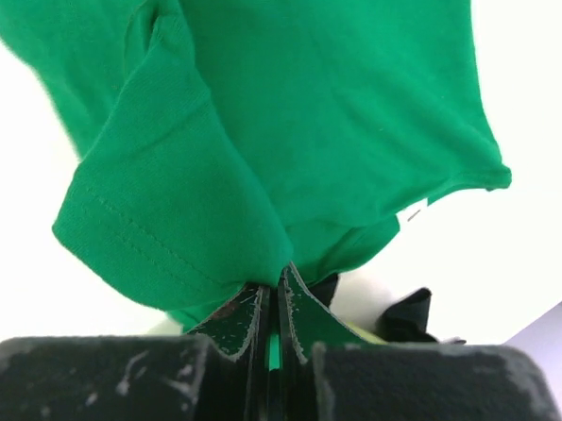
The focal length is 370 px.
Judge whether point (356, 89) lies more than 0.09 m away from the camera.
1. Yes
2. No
1
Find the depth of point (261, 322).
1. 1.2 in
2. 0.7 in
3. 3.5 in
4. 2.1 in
3
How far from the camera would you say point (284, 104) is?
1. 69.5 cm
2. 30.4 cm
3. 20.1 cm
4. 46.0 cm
3
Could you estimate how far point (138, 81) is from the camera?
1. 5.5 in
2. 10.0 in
1
